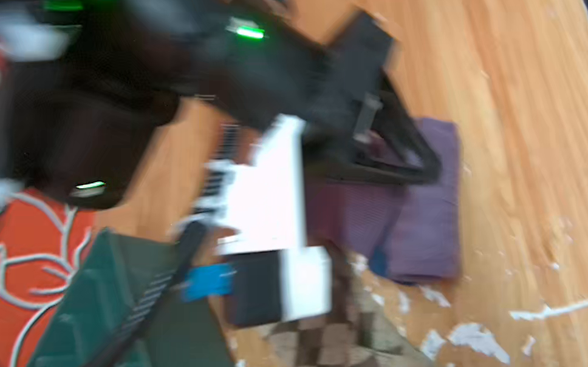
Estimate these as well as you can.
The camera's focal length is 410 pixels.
Q: Depth reading at the surface at (149,3)?
A: 18.6cm
Q: Tell me how far into the scene the surface at (274,57) sits, measured from the camera.
A: 19.8cm
Q: What's the z-distance of the surface at (234,33) from the camera?
A: 19.4cm
